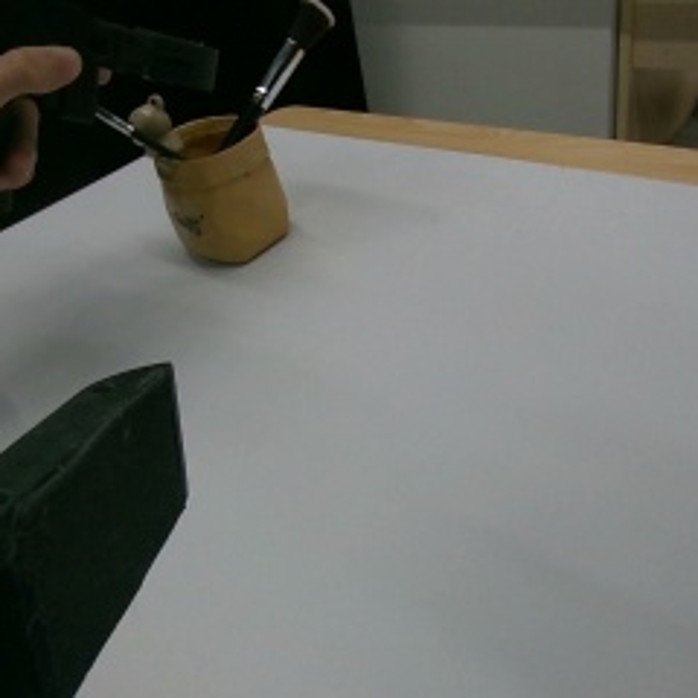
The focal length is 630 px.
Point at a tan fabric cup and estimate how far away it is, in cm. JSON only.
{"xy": [225, 196], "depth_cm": 40.0}
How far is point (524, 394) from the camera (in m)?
0.294
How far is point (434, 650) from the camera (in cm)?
21.1
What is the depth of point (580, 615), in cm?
21.2
